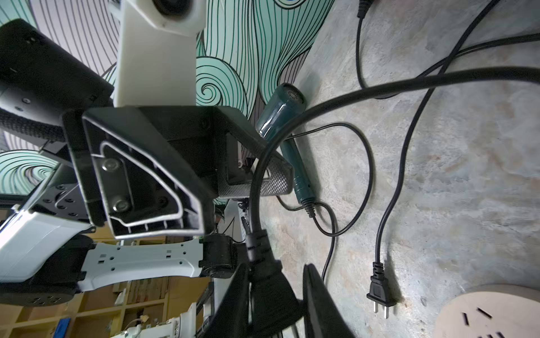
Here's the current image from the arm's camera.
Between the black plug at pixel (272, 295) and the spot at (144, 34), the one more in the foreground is the black plug at pixel (272, 295).
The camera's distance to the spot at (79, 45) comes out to 37.5 cm.
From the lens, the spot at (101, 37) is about 37.9 cm away.
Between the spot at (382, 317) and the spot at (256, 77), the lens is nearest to the spot at (382, 317).
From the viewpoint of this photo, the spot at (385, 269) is 22.9 cm away.
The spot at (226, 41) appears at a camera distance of 44.2 cm.
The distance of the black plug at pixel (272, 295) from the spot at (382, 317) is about 22.4 cm.
